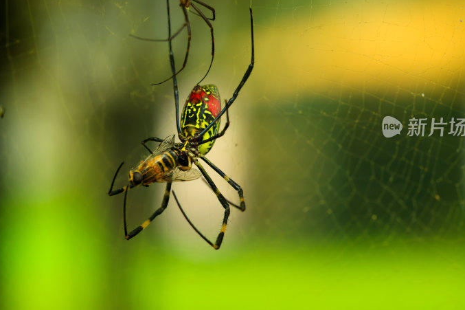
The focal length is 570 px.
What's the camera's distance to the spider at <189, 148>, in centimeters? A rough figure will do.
About 11 cm.

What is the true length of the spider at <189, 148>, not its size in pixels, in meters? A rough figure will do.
I'd guess 0.05 m.

